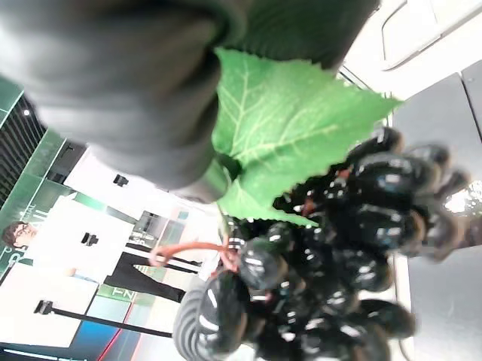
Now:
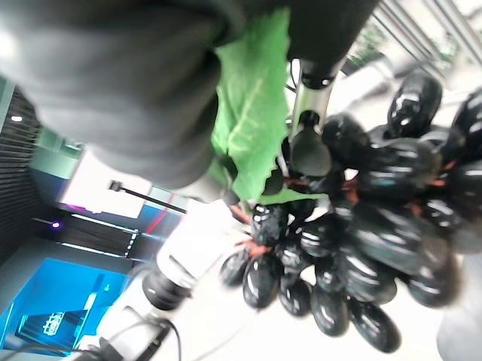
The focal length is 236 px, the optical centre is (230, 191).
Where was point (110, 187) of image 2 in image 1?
[37, 309]
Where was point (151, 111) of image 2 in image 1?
on the gripper
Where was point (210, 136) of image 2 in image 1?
on the gripper
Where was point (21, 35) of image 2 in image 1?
on the gripper
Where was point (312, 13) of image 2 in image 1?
on the gripper
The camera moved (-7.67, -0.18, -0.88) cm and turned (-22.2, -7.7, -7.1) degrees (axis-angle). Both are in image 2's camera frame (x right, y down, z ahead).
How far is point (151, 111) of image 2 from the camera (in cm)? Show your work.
Match in image 1: it moves with the camera, so can't triangulate
Estimated depth ≈ 4.8 cm
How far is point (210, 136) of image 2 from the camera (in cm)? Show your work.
Match in image 1: it moves with the camera, so can't triangulate
Estimated depth ≈ 6.6 cm
